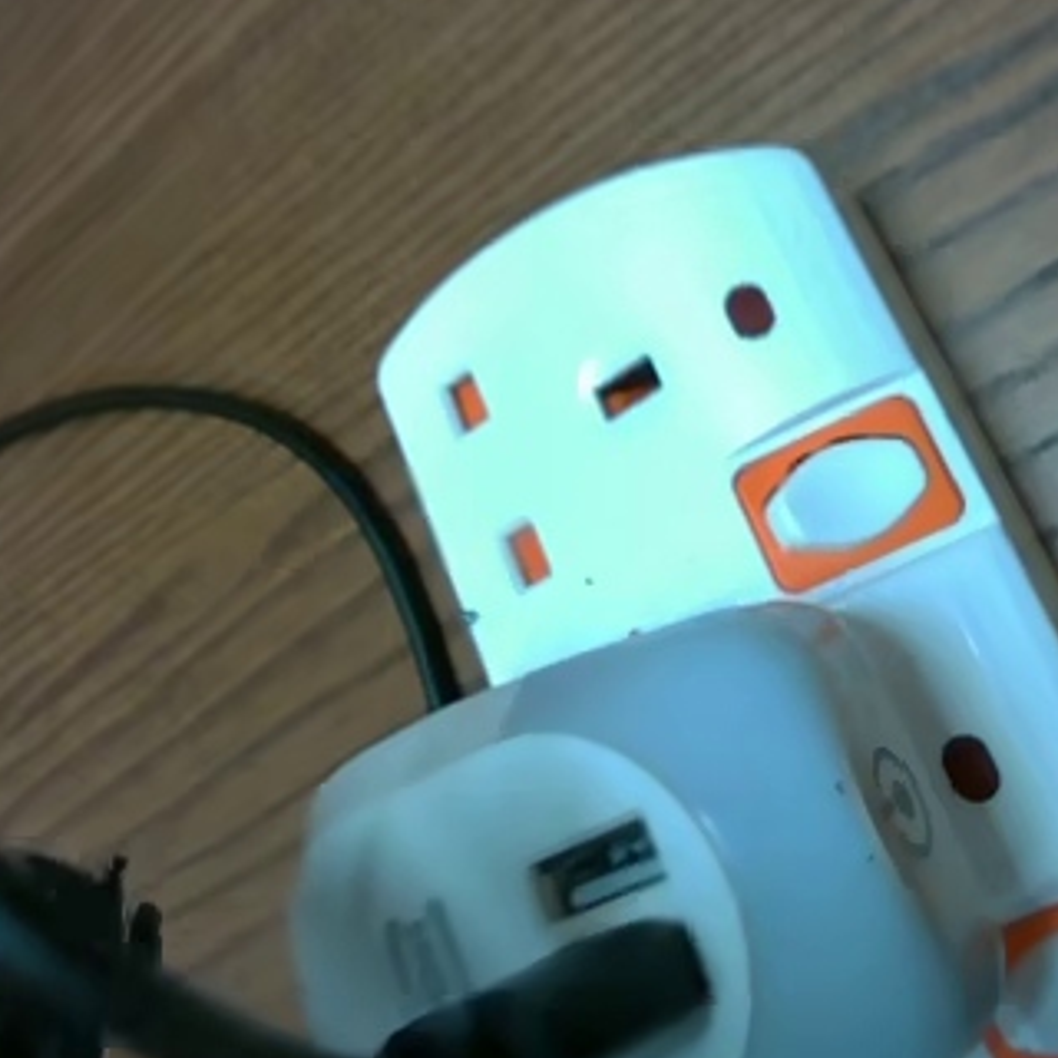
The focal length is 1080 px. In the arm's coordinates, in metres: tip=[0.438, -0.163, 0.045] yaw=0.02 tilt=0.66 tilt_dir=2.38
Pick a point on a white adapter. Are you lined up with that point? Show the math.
White adapter: at (576, 811)
Going straight down, the gripper lands at: (626, 921)
Gap right in the picture ≈ -0.002 m
Gap up in the picture ≈ 0.010 m
Picture right, in the arm's axes = (cos(yaw), sin(yaw)) = (cos(0.02), sin(0.02)) = (1.000, 0.020)
Picture up, in the arm's axes = (-sin(yaw), cos(yaw)) = (-0.020, 1.000)
Move = gap right × picture right + gap up × picture up = -0.002 × (1.000, 0.020) + 0.010 × (-0.020, 1.000) = (-0.002, 0.010) m
New position = tip + move = (0.438, -0.163) + (-0.002, 0.010) = (0.436, -0.153) m
Length of the move = √((-0.002)² + 0.010²) = 0.010 m
Lined up (within 0.02 m)? 0.010 < 0.02, so yes
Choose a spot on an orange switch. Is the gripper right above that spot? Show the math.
Orange switch: at (1053, 963)
Going straight down, the gripper lands at: (626, 921)
Gap right in the picture ≈ 0.032 m
Gap up in the picture ≈ -0.008 m
Picture right, in the arm's axes = (cos(yaw), sin(yaw)) = (cos(0.02), sin(0.02)) = (1.000, 0.020)
Picture up, in the arm's axes = (-sin(yaw), cos(yaw)) = (-0.020, 1.000)
Move = gap right × picture right + gap up × picture up = 0.032 × (1.000, 0.020) + (-0.008) × (-0.020, 1.000) = (0.032, -0.007) m
New position = tip + move = (0.438, -0.163) + (0.032, -0.007) = (0.470, -0.170) m
Length of the move = √(0.032² + (-0.007)²) = 0.033 m
Lined up (within 0.02 m)? 0.033 ≥ 0.02, so no
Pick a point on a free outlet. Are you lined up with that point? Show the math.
Free outlet: at (576, 434)
Going straight down, the gripper lands at: (626, 921)
Gap right in the picture ≈ -0.023 m
Gap up in the picture ≈ 0.046 m
Picture right, in the arm's axes = (cos(yaw), sin(yaw)) = (cos(0.02), sin(0.02)) = (1.000, 0.020)
Picture up, in the arm's axes = (-sin(yaw), cos(yaw)) = (-0.020, 1.000)
Move = gap right × picture right + gap up × picture up = -0.023 × (1.000, 0.020) + 0.046 × (-0.020, 1.000) = (-0.024, 0.046) m
New position = tip + move = (0.438, -0.163) + (-0.024, 0.046) = (0.414, -0.117) m
Length of the move = √((-0.024)² + 0.046²) = 0.052 m
Lined up (within 0.02 m)? 0.052 ≥ 0.02, so no
